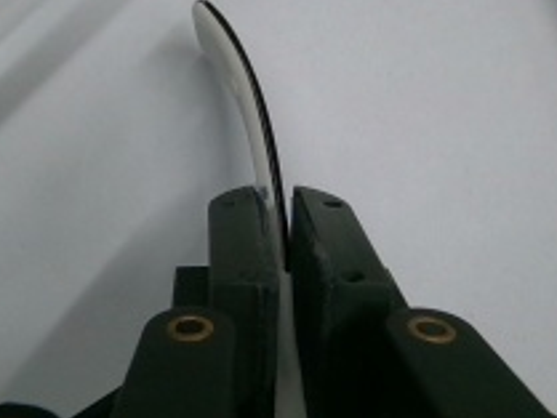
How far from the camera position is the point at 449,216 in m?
0.14

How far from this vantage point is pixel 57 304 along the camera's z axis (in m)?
0.12

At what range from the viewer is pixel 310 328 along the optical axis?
3.30 inches

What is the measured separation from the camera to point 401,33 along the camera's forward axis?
0.520 feet

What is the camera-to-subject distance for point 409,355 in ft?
0.23

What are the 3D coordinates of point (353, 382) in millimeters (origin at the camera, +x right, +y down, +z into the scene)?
(10, 24, 81)

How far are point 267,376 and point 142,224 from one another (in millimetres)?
59

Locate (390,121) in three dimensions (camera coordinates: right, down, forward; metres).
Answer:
(0.028, -0.022, 0.149)

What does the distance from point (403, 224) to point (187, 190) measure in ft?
0.17

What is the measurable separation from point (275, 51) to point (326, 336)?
0.299 feet

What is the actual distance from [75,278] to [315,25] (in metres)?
0.09

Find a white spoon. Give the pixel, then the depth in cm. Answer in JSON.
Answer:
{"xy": [243, 97], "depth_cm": 13.8}

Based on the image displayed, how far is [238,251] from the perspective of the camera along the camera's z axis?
8.5cm

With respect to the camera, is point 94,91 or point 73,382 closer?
point 73,382

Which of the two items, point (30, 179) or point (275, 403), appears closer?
point (275, 403)

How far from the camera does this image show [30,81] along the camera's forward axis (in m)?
0.13

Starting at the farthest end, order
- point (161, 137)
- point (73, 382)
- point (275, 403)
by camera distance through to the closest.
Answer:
point (161, 137), point (73, 382), point (275, 403)

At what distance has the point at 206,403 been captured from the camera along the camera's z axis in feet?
0.19
